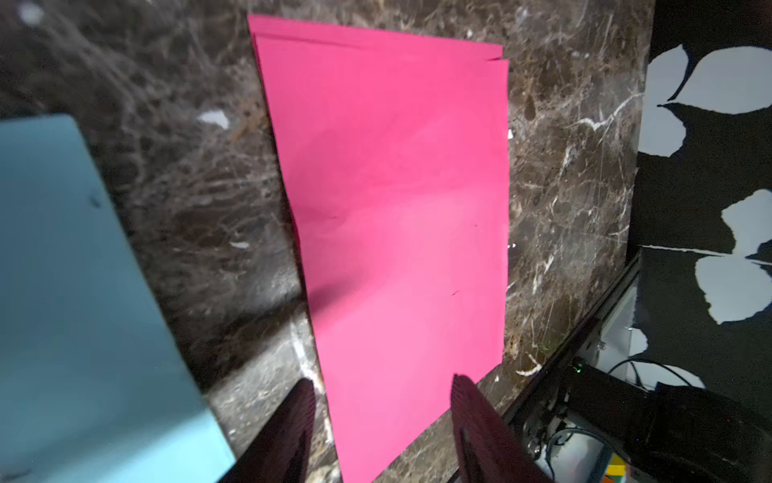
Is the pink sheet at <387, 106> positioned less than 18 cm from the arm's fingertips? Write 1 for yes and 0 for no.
1
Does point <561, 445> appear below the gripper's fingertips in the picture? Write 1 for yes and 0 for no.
1
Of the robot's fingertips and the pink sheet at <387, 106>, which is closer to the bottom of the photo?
the robot's fingertips
